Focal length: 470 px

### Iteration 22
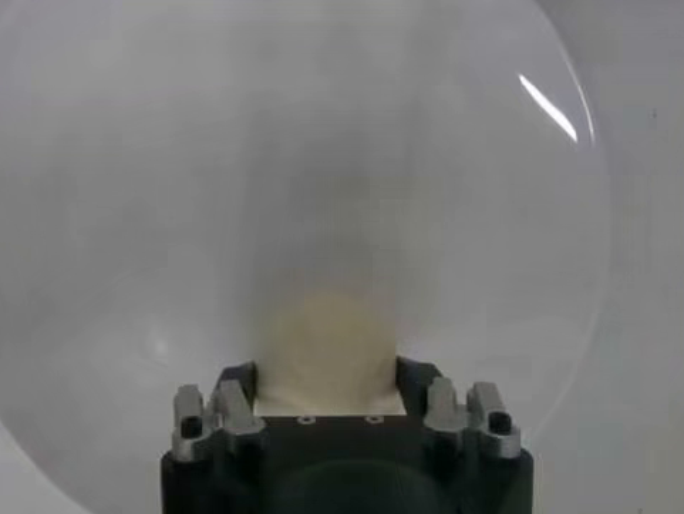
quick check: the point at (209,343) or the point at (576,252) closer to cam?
the point at (209,343)
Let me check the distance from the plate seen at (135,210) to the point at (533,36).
about 20.9 centimetres

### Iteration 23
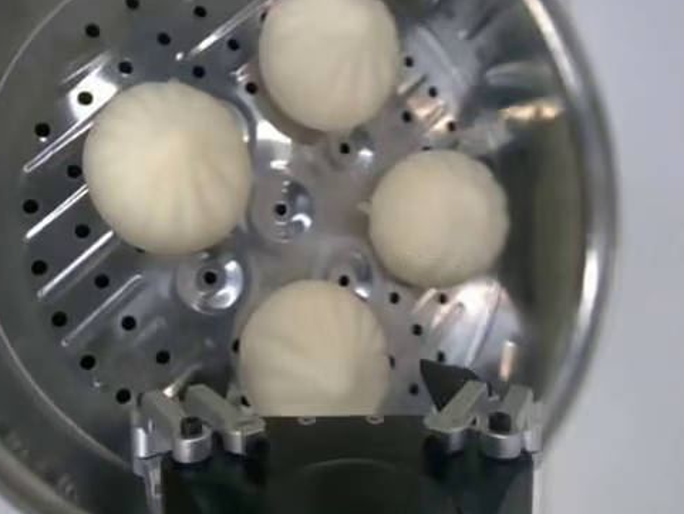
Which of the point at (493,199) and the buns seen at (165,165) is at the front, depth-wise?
the buns seen at (165,165)
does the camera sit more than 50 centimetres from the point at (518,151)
no
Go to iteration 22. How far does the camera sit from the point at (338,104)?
about 23.5 centimetres
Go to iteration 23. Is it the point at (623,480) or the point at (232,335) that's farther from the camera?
the point at (623,480)
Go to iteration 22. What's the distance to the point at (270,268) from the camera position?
about 23.4 centimetres
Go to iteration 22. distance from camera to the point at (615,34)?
about 28.1 centimetres
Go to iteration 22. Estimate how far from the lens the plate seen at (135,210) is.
about 21.1 centimetres
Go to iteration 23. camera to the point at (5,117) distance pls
about 19.6 centimetres
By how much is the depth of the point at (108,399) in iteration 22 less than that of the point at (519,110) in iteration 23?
5.5 centimetres
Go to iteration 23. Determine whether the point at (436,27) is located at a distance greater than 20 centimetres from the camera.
yes
